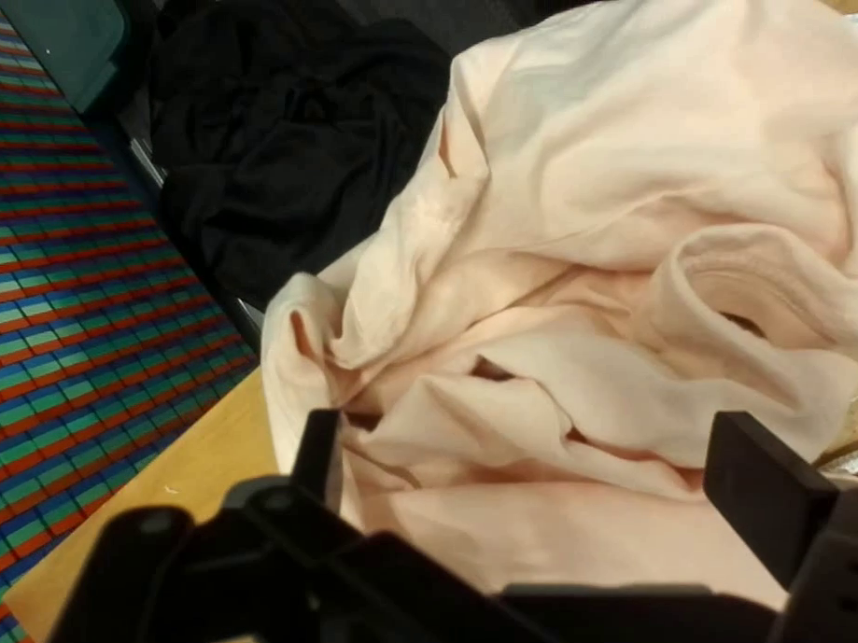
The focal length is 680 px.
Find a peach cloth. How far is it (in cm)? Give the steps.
Position in the image: (687, 213)
Endpoints: (422, 157), (840, 424)
Span in pixels = √((840 − 422)² + (424 − 157)²) = 496 px
Real span ≈ 14.4 cm
Depth = focal length × real span ÷ span in pixels = 680 × 14.4 ÷ 496 = 19.7 cm
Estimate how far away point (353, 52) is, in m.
1.123
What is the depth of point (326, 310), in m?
0.223
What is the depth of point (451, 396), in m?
0.214
